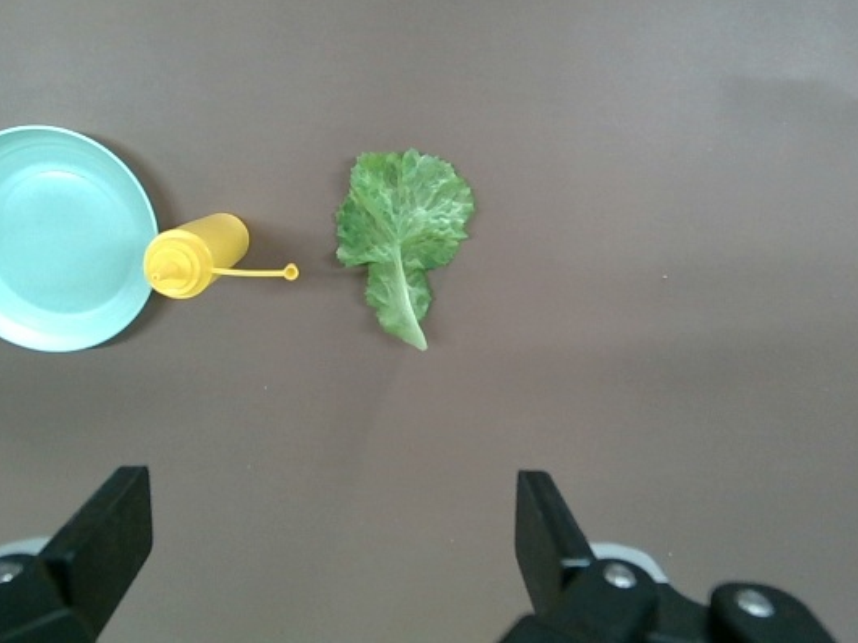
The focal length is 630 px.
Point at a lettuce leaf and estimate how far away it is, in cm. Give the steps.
Position in the image: (403, 215)
Opposite edges: (371, 305), (426, 155)
Span in pixels = √((426 - 371)² + (305 - 155)²) = 160 px
Actual span ≈ 13.9 cm
Depth = focal length · actual span / span in pixels = 630 · 13.9 / 160 = 54.7 cm
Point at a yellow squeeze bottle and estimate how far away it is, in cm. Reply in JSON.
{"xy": [188, 256], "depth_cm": 41.6}
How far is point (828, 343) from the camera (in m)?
0.573
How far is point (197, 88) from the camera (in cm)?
54.0
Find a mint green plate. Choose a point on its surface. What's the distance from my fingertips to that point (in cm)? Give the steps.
Where the fingertips would meet: at (339, 485), depth ≈ 16.4 cm
Mint green plate: at (44, 223), depth ≈ 55.7 cm
Ahead = object depth - fingertip depth = 55.7 - 16.4 = 39.3 cm
Right of the fingertips ≈ -29.1 cm
Down from the fingertips ≈ -9.1 cm
Straight-line distance = √(ahead² + right² + down²) = √(39.3² + (-29.1)² + (-9.1)²) = 49.7 cm
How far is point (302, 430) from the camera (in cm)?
59.2
